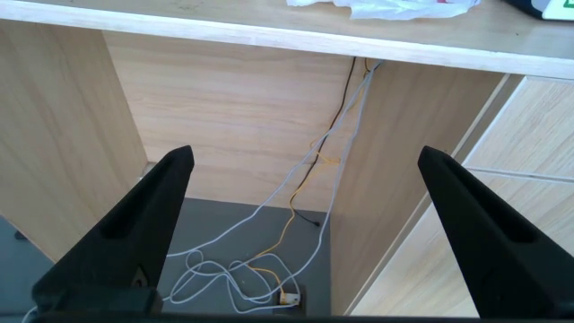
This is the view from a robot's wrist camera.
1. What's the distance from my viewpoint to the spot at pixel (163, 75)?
~0.895 m
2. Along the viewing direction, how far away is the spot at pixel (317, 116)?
~0.936 m
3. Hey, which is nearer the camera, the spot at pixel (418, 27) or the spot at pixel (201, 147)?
The spot at pixel (418, 27)
